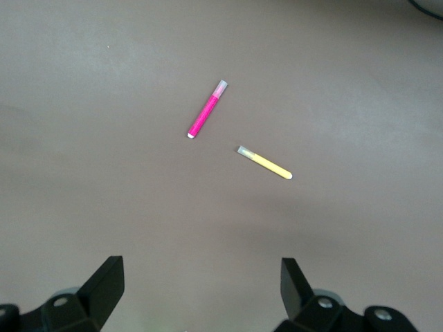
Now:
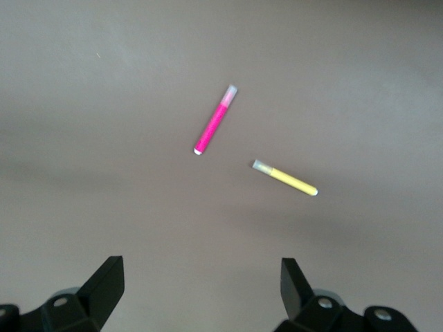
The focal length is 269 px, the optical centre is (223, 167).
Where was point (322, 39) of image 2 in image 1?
[299, 47]
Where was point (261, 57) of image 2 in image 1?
[248, 58]
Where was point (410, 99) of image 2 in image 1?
[369, 101]
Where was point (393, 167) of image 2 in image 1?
[355, 157]
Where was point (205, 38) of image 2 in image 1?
[202, 39]
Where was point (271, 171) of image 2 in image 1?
[253, 156]
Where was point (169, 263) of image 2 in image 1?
[159, 237]
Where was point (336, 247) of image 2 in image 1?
[307, 227]
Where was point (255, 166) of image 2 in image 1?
[239, 151]
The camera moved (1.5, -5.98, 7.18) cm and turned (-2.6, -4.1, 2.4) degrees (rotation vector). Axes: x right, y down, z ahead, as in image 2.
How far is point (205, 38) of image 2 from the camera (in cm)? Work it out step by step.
Same point in image 1: (202, 39)
Lens distortion: small
Corrected for the turn = (202, 39) rotated by (2.6, 4.1, -2.4) degrees = (215, 25)
Disparity in y = 25 - 38 = -13 px
Pixels from centre = 25 - 167 = -142 px
Depth = (focal length * move down - pixels from centre * move ahead) / disparity = (269 * (-5.98) - (-142) * 7.18) / (-13) = (-1608.62 - (-1019.56)) / (-13) = -589.06 / (-13) = 45.3 cm
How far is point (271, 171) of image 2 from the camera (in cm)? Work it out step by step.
Same point in image 1: (253, 156)
Lens distortion: small
Corrected for the turn = (253, 156) rotated by (2.6, 4.1, -2.4) degrees = (272, 142)
Disparity in y = 142 - 171 = -29 px
Pixels from centre = 142 - 167 = -25 px
Depth = (focal length * move down - pixels from centre * move ahead) / disparity = (269 * (-5.98) - (-25) * 7.18) / (-29) = (-1608.62 - (-179.5)) / (-29) = -1429.12 / (-29) = 49.3 cm
